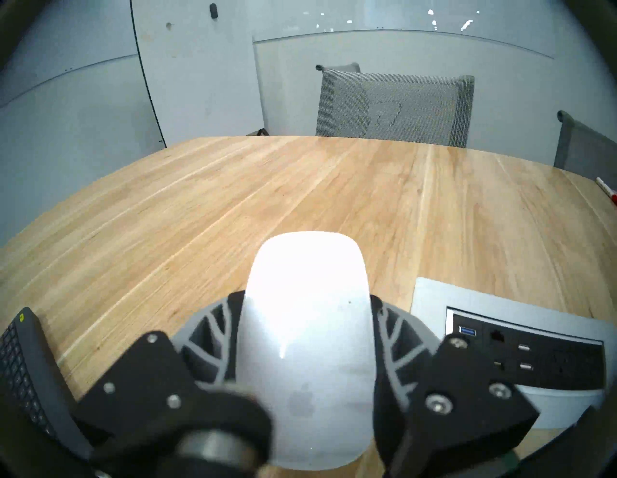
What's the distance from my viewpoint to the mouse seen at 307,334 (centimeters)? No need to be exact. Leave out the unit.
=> 10
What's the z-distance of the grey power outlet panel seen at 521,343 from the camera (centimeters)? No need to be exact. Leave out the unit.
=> 16
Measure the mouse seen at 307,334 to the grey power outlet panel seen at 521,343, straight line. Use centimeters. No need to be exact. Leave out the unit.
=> 20
